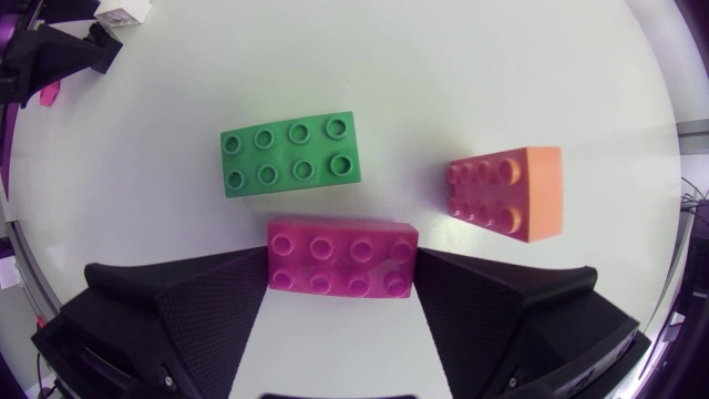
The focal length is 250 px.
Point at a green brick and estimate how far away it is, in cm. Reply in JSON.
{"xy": [290, 152], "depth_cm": 10.7}
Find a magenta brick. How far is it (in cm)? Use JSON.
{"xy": [340, 257], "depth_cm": 10.3}
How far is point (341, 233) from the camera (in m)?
0.102
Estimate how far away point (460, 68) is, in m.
0.125
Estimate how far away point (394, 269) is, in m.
0.103
